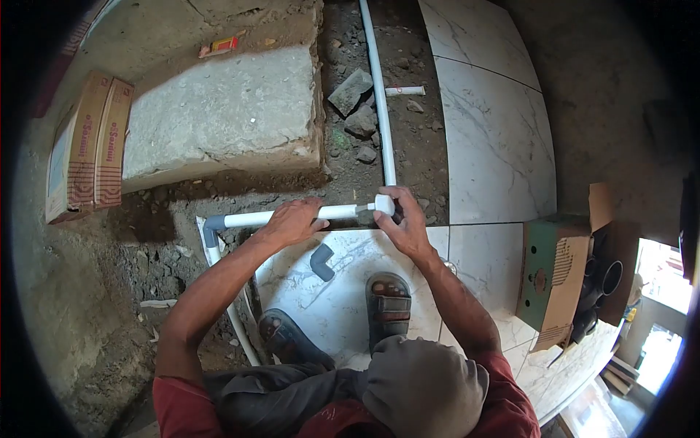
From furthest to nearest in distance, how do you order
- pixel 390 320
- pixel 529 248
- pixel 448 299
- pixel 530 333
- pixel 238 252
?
1. pixel 530 333
2. pixel 529 248
3. pixel 390 320
4. pixel 448 299
5. pixel 238 252

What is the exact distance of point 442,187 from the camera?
0.552 metres

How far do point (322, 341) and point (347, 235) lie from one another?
31.0 cm

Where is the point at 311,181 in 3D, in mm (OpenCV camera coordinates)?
(-109, -115, 533)

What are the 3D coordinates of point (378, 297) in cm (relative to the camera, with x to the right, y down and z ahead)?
(5.2, 16.1, 50.7)

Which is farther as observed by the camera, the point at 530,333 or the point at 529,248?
the point at 530,333

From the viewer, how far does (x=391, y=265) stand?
54.9cm

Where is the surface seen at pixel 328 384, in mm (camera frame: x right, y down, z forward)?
(-55, 303, 359)

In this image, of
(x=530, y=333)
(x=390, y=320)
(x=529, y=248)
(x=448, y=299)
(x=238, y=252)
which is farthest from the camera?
(x=530, y=333)

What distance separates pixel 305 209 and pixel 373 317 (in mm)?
308

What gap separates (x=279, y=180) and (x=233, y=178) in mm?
136

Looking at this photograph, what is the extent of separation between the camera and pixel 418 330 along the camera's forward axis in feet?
1.911

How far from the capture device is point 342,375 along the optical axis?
405mm

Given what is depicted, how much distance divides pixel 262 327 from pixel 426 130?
67.6 cm

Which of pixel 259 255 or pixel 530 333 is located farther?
pixel 530 333

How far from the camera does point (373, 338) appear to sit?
0.523 metres

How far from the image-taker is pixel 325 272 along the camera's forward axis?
1.690 feet

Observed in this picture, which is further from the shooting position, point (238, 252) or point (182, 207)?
point (182, 207)

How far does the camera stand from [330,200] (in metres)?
0.585

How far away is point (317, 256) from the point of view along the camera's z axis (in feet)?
1.657

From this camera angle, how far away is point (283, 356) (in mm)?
509

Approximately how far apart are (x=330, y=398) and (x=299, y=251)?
0.338m

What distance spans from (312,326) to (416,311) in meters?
0.288
